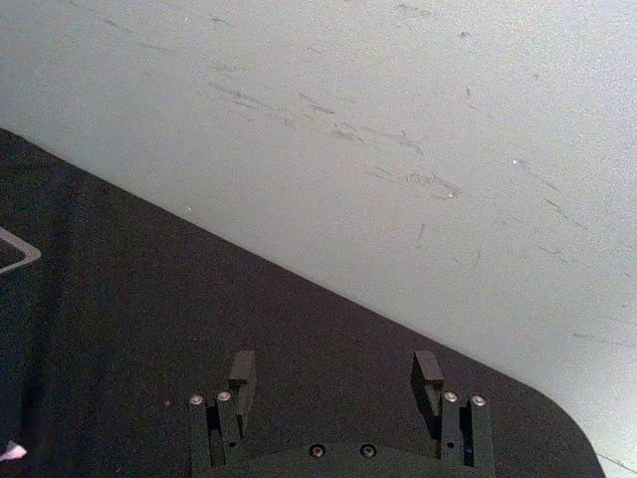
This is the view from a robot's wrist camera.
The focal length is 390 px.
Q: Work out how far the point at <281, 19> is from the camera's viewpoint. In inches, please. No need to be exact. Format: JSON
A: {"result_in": 14}
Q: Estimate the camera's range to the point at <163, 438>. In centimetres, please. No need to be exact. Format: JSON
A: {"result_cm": 24}
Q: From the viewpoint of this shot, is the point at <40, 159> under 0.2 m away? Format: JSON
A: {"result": false}
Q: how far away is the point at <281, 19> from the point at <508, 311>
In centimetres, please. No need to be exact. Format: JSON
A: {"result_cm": 37}
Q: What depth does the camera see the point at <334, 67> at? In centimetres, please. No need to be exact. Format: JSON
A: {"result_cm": 37}
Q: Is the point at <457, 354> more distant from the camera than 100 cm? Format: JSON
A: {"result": false}
